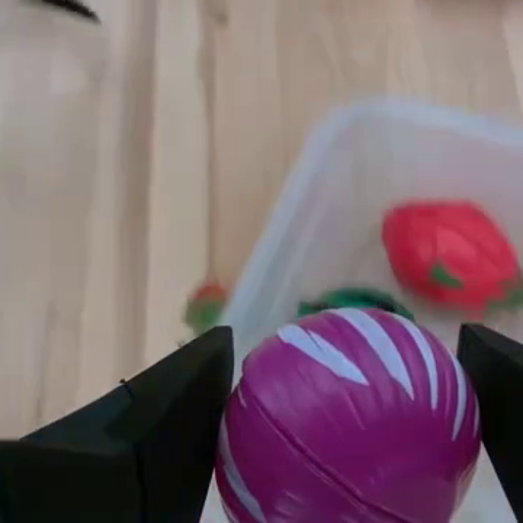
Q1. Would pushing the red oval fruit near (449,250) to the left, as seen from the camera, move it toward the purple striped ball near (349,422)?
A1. Yes.

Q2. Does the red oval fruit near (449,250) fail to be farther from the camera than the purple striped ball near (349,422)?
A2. No.

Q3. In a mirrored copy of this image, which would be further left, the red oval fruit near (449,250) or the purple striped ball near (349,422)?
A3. The red oval fruit.

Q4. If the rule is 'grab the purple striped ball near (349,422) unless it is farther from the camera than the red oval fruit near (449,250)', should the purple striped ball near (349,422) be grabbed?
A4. Yes.

